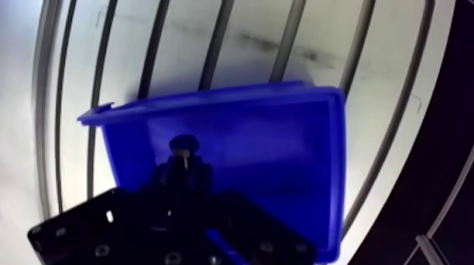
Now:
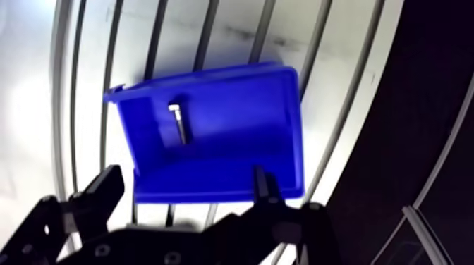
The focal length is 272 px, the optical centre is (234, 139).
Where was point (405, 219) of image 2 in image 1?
[419, 248]
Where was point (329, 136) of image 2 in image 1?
[365, 175]
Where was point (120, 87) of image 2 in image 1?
[108, 106]
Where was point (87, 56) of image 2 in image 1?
[74, 67]
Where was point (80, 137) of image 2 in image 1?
[65, 161]
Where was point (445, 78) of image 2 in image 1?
[463, 102]
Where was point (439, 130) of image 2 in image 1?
[455, 156]
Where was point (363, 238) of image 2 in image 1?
out of view
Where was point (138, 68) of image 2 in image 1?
[132, 83]
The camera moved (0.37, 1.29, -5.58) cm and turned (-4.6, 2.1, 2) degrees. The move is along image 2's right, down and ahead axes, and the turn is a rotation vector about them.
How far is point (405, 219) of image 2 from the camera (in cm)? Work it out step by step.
In image 1: (419, 248)
Lens distortion: too large to triangulate
Estimated depth ≈ 135.9 cm
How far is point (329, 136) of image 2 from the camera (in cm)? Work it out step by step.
In image 1: (365, 175)
Lens distortion: too large to triangulate
Estimated depth ≈ 26.3 cm
